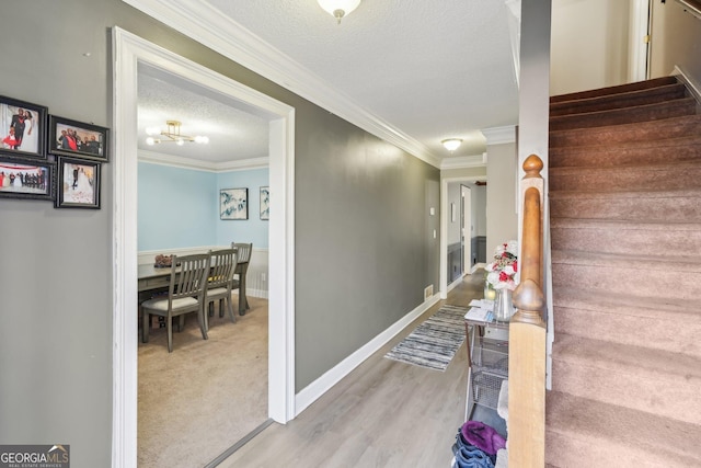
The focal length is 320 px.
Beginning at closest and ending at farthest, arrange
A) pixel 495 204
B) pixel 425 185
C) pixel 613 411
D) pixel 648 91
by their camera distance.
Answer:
pixel 613 411 → pixel 648 91 → pixel 495 204 → pixel 425 185

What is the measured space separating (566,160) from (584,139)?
0.26 metres

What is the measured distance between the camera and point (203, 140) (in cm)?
384

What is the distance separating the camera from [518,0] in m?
1.54

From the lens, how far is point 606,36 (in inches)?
142

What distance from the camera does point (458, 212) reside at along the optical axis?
7.25m

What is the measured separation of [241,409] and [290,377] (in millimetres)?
491

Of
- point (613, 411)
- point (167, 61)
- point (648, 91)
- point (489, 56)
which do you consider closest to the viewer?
point (613, 411)

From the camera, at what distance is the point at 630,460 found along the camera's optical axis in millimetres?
1064

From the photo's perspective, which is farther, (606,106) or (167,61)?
(606,106)

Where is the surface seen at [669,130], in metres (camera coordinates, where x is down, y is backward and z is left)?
(-0.70, -2.16, -2.18)

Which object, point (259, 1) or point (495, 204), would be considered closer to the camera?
point (259, 1)

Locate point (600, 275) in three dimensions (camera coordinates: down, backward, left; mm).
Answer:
(222, -1684, -1335)

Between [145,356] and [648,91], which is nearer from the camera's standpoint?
[648,91]

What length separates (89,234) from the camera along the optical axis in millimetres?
1207

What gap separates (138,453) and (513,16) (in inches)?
126

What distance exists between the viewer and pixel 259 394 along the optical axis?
254cm

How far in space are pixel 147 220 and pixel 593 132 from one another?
5813mm

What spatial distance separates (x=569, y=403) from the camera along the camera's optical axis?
1285mm

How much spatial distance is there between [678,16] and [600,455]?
3.34 m

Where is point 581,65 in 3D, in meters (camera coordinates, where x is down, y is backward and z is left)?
(-1.98, -3.71, -2.71)

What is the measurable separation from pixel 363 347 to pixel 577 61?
162 inches

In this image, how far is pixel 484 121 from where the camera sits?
11.1 ft
